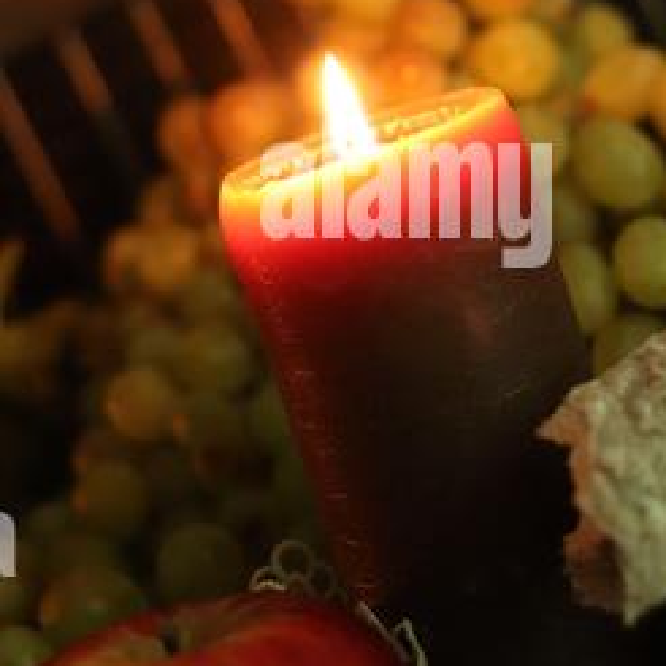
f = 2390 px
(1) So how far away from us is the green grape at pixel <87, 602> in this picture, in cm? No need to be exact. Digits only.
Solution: 47
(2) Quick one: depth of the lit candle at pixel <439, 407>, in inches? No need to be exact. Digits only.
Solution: 16
